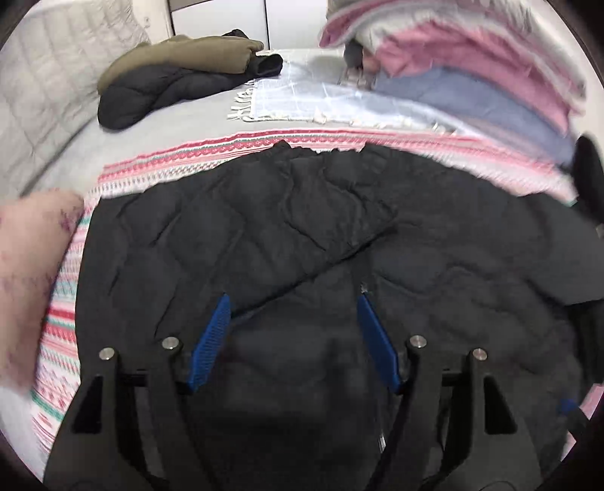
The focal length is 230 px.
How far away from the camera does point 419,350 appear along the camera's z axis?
0.219 ft

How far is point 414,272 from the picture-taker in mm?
207

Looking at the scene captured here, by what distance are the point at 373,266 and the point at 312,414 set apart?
14.6 cm

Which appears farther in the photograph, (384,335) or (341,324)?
(341,324)

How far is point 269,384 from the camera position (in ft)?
0.50

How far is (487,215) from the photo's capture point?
235mm

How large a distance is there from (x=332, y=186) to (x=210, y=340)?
0.23 metres

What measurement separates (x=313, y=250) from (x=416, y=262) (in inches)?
4.26

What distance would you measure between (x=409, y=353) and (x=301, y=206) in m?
0.20

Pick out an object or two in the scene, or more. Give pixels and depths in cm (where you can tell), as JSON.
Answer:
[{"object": "bed", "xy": [158, 150], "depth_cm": 38.6}, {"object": "black quilted jacket", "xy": [434, 264], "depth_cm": 20.9}, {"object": "pink pillow", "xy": [30, 264]}, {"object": "dark jacket", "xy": [177, 75], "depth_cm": 44.2}, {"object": "grey headboard", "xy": [41, 98]}]

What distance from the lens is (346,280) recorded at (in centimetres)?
20.8

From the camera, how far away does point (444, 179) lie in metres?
0.28

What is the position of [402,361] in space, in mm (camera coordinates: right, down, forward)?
(37, 42, 66)

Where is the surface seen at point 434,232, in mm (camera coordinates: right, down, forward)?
(164, -11, 233)

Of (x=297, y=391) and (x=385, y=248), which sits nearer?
(x=297, y=391)

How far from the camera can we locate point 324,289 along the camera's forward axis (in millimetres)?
202

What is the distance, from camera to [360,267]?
8.48 inches

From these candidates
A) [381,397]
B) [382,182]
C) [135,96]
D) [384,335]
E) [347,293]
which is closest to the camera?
[384,335]
